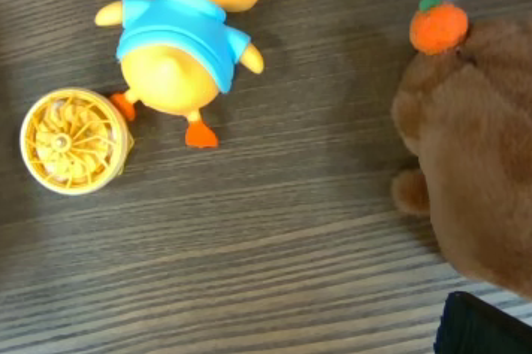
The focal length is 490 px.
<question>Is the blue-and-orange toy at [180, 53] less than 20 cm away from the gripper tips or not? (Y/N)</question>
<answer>Y</answer>
